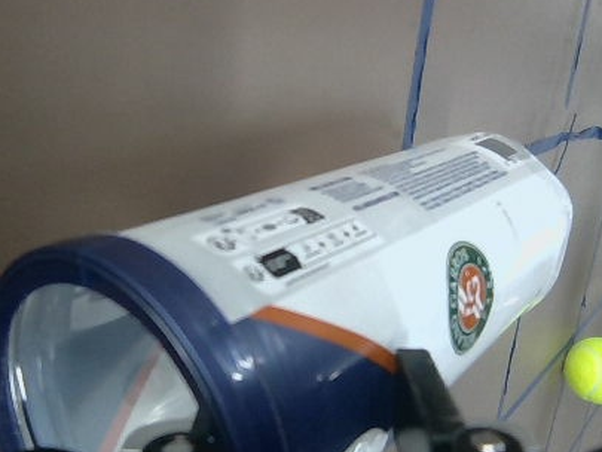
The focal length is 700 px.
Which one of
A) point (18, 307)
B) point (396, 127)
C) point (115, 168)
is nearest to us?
point (18, 307)

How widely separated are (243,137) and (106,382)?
8.2cm

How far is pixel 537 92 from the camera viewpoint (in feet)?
1.421

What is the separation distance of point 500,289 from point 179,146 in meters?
0.101

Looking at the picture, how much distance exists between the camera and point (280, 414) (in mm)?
128

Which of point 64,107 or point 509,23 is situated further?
point 509,23

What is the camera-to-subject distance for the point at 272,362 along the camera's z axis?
13.0 centimetres

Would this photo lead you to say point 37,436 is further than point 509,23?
No

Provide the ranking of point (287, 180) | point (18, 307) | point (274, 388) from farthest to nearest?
1. point (287, 180)
2. point (18, 307)
3. point (274, 388)

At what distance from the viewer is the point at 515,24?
371 mm

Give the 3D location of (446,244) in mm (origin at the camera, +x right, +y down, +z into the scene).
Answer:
(39, 5, 186)

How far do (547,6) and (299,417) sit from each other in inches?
13.79

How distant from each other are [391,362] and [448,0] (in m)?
0.196

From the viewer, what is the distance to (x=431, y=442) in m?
0.117

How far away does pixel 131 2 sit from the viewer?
16.2cm

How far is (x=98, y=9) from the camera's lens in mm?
155

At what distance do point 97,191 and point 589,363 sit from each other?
2.154 ft

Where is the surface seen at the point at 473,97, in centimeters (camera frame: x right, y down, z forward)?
(8.6, -6.5, 35.1)

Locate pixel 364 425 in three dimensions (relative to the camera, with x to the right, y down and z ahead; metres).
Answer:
(0.013, 0.042, 0.147)

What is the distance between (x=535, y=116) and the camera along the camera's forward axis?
1.451 feet

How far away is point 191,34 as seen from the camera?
0.181 m

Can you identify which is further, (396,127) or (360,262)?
(396,127)

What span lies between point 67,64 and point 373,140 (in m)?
0.149
